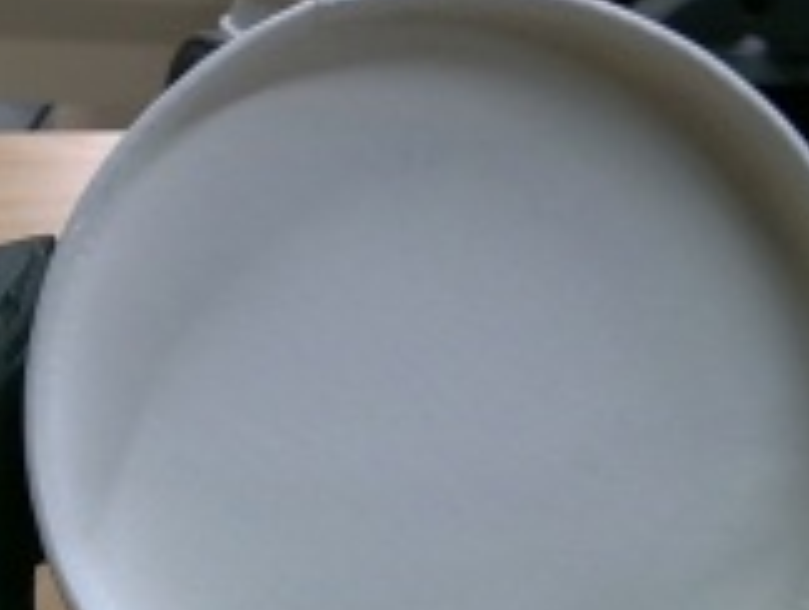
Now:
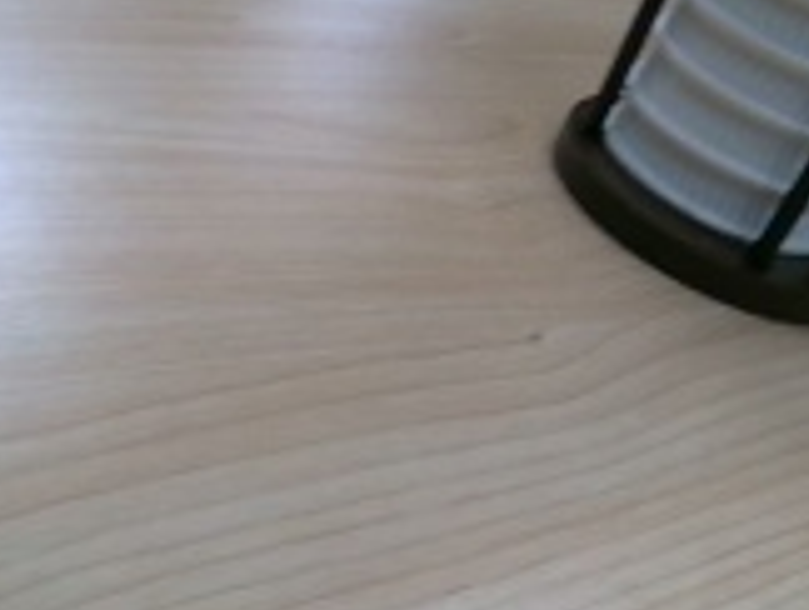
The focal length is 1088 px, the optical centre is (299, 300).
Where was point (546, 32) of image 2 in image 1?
hidden
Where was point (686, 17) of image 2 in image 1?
hidden
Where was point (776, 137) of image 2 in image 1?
hidden
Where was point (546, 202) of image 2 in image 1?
hidden
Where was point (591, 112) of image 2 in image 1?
hidden
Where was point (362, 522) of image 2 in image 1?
out of view
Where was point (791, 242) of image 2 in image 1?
hidden
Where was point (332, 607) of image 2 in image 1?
out of view
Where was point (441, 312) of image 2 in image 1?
out of view
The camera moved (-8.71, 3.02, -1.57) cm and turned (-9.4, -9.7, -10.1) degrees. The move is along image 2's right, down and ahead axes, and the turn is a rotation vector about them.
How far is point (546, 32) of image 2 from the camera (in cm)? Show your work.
In image 1: hidden, so can't triangulate
Depth by eye ≈ 43.5 cm
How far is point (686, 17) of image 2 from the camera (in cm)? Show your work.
In image 1: hidden, so can't triangulate
Depth by eye ≈ 29.8 cm
